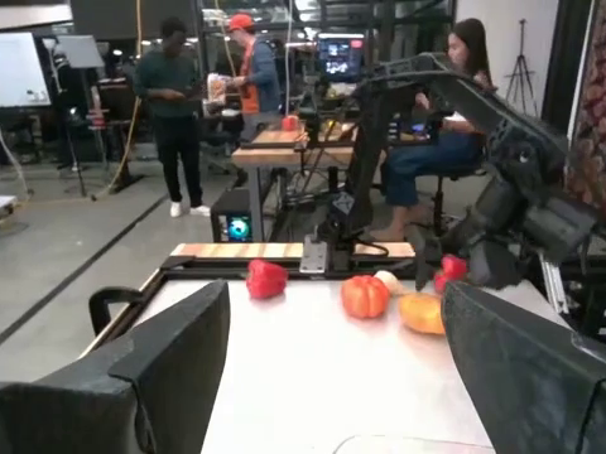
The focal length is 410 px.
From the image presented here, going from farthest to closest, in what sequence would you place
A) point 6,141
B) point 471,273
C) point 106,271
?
point 6,141
point 106,271
point 471,273

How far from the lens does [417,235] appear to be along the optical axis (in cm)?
59.5

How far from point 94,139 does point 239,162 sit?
3.225m

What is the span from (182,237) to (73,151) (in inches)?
80.98

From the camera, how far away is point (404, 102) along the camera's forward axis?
0.654 meters

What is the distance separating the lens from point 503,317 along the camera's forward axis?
0.081m

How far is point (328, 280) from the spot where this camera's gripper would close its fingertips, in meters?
0.717

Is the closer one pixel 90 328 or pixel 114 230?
pixel 90 328

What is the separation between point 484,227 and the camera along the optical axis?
54.4 cm

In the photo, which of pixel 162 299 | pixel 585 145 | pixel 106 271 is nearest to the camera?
pixel 162 299

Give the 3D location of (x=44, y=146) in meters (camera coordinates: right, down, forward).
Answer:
(-2.903, -0.901, 4.531)

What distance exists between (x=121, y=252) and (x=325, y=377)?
9.157 feet

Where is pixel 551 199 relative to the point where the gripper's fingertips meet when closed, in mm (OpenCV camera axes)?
(288, -53, 381)

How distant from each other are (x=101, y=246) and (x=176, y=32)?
167.9cm

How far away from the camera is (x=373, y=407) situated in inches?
20.07

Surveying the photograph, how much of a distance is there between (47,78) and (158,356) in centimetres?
495.7

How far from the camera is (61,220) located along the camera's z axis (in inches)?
145.84

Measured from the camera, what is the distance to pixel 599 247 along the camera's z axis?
9.364 ft

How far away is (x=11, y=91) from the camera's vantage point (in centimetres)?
403.2

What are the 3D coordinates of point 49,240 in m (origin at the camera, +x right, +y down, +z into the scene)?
(-2.062, 0.108, 3.279)

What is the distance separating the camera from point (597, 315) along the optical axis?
31.34 inches

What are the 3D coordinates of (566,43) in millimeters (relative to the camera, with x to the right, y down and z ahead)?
(416, -291, 648)

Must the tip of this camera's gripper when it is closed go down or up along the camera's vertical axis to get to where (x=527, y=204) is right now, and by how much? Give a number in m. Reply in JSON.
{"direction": "up", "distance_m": 0.048}

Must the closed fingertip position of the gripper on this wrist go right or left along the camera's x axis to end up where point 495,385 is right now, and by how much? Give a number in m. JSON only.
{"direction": "right", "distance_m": 0.030}

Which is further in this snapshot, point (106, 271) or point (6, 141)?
point (6, 141)

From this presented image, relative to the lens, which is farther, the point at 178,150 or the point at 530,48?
the point at 530,48

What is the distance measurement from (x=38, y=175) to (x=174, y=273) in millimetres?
5015
